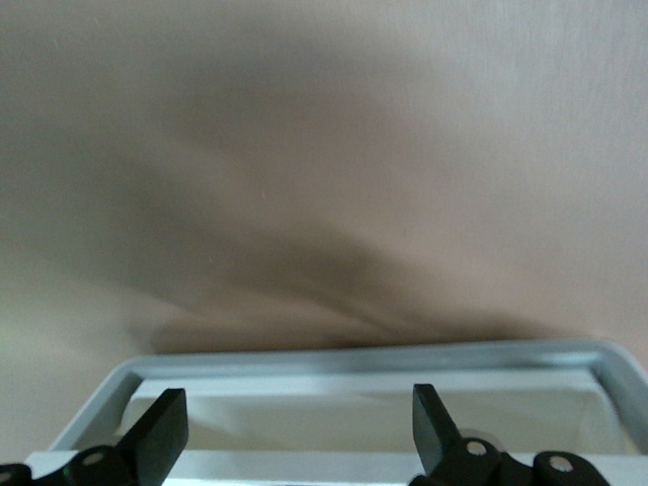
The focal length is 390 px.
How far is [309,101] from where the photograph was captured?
0.16 meters

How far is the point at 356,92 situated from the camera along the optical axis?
0.515ft

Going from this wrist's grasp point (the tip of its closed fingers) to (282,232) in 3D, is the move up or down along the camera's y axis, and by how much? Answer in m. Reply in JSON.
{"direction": "up", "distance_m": 0.070}

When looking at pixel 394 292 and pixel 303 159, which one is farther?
pixel 394 292

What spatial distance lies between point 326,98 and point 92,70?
0.334ft

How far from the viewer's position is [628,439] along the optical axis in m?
0.17

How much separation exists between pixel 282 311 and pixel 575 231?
149mm

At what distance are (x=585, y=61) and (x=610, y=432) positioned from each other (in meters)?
0.16

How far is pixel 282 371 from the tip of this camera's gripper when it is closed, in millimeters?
56

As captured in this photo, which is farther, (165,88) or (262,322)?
(262,322)

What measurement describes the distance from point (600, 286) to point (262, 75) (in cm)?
18.1

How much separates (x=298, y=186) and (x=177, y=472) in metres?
0.13

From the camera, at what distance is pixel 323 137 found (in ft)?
0.55

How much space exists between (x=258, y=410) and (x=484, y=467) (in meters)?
0.15

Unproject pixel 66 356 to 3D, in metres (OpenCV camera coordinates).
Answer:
(-0.178, 0.075, 0.266)

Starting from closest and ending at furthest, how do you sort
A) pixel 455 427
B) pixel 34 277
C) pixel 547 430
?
1. pixel 455 427
2. pixel 547 430
3. pixel 34 277

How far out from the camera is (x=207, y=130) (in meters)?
0.17

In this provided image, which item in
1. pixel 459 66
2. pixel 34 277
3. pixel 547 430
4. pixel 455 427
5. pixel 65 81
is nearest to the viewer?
pixel 455 427

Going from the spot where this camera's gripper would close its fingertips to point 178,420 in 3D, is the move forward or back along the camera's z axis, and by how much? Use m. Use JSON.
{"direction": "back", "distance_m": 0.022}

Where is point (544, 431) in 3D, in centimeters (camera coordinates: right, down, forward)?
(11.0, 9.3, 19.7)

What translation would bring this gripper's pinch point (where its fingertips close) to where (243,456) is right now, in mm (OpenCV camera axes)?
(-25, 26, 1)

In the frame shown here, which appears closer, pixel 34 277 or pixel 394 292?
pixel 394 292

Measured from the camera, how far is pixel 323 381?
212 mm

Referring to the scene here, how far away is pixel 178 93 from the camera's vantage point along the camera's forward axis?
0.17 meters

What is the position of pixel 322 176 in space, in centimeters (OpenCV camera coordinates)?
(-0.2, -3.2, 17.6)

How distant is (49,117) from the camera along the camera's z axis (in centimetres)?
18.0

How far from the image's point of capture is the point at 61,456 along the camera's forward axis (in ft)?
0.58
